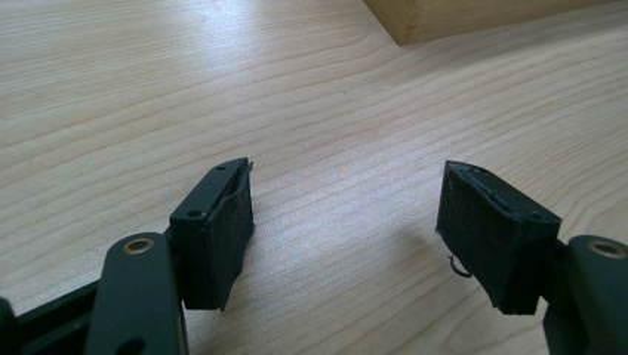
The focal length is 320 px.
Operator: distance from camera to the spot at [331, 206]?
Robot: 11.5 cm.
Operator: I'm checking: the spot at [245, 250] further than 7.2 cm from the camera?
Robot: Yes.
Operator: Depth estimate for the spot at [608, 167], please.
Robot: 13.5 cm.
Operator: Distance between the spot at [562, 194] and the spot at [575, 198] please
Robot: 0.5 cm.
